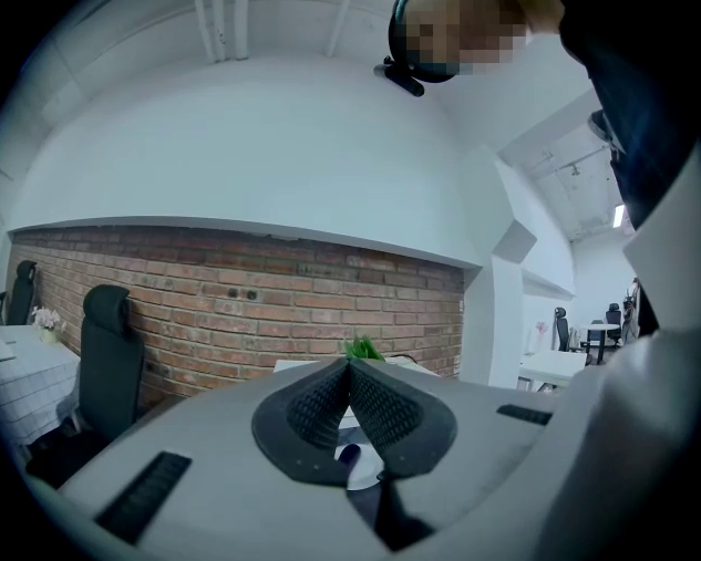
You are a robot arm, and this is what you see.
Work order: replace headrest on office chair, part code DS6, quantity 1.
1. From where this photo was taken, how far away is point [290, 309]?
around 59.1 centimeters
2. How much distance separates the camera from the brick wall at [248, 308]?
around 54.5 centimeters
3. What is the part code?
The part code is DS6.
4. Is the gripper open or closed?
Closed, tips together
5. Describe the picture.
A fisheye view past a gripper shows a room with a brick and white wall, black office chairs, white tables and some green leaves.
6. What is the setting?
It is an indoor office-like room with desks and chairs.
